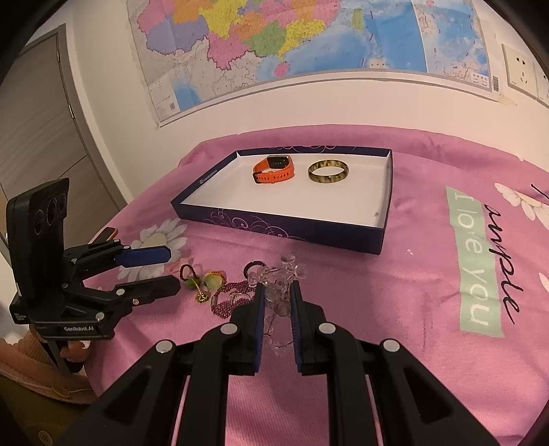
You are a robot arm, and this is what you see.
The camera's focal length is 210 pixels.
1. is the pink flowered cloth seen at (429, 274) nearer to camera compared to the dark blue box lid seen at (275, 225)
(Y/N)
Y
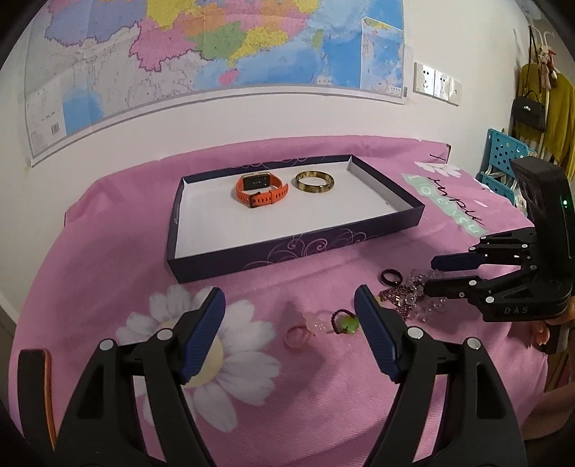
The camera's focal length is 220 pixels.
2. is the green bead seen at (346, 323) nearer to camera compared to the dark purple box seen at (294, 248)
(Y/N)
Y
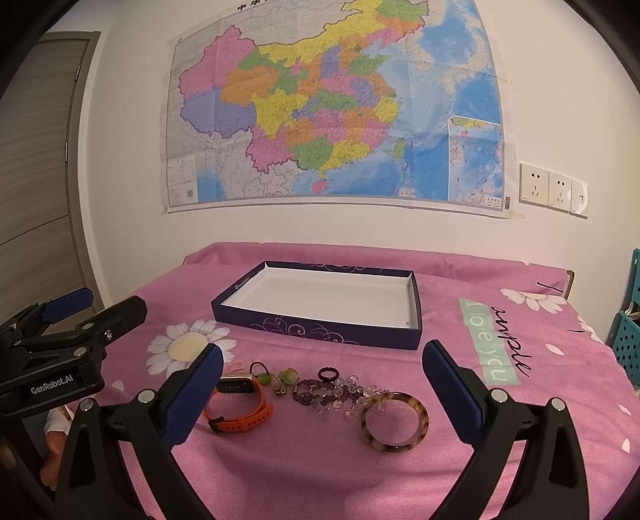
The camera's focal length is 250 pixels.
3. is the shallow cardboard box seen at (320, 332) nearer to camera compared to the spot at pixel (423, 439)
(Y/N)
N
